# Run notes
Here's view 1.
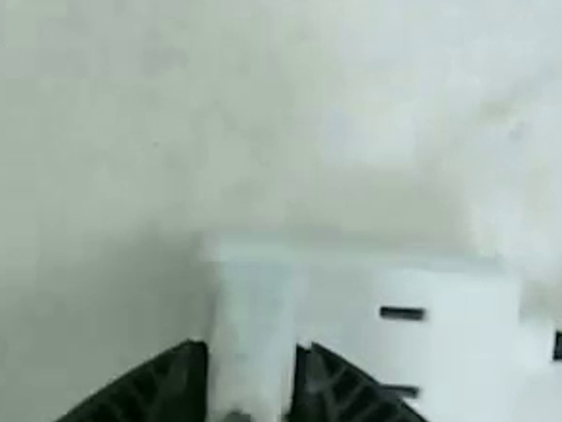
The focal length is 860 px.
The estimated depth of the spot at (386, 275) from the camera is 132 mm.
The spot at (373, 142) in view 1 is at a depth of 143 mm.
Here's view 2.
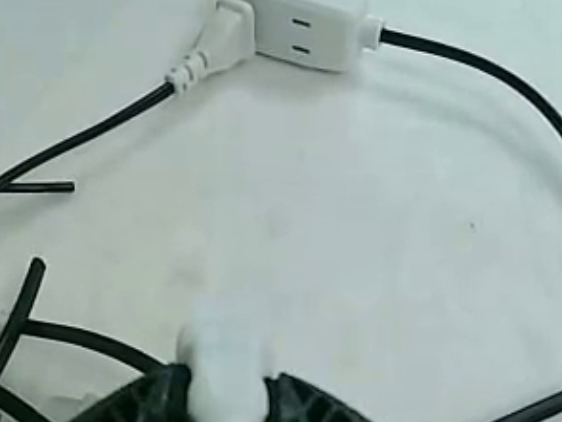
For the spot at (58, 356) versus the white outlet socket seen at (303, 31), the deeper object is the white outlet socket seen at (303, 31).
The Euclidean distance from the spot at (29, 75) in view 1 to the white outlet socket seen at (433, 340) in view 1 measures 78 mm.
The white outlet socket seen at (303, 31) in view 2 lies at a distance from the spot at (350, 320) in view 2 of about 100 mm.
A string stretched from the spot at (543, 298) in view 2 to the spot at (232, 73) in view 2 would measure 132 mm.
